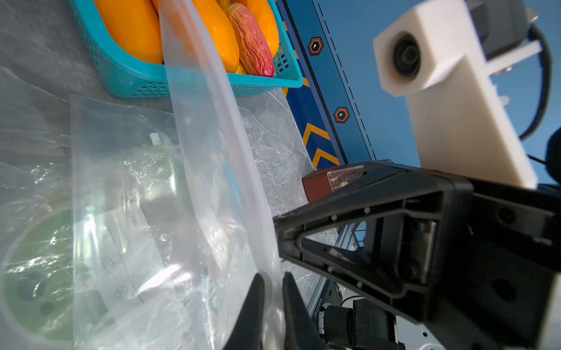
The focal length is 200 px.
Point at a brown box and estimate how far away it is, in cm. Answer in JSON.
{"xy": [316, 187], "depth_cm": 49.4}
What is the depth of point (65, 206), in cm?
17.6
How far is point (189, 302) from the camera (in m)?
0.234
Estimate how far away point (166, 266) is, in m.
0.225
